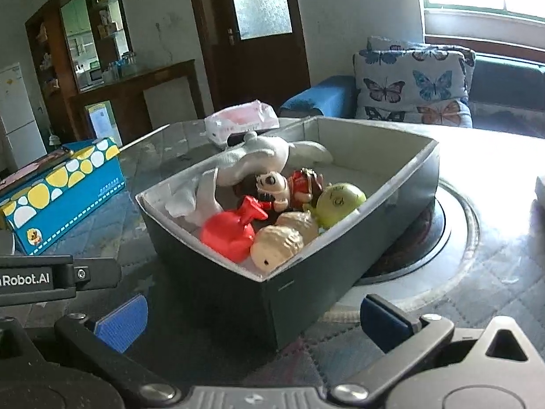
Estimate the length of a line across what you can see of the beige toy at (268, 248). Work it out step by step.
Real span: about 4.2 cm
Edges: (252, 260), (295, 230)
Apparent span = sqrt((295 - 252)^2 + (260 - 230)^2) = 52 px
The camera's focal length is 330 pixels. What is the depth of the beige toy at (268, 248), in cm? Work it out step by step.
Depth = focal length * real span / apparent span = 330 * 4.2 / 52 = 26.7 cm
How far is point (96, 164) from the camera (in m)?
0.46
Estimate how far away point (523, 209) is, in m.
0.29
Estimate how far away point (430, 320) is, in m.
0.09
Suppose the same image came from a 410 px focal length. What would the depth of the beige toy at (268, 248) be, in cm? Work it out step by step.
Depth = focal length * real span / apparent span = 410 * 4.2 / 52 = 33.1 cm
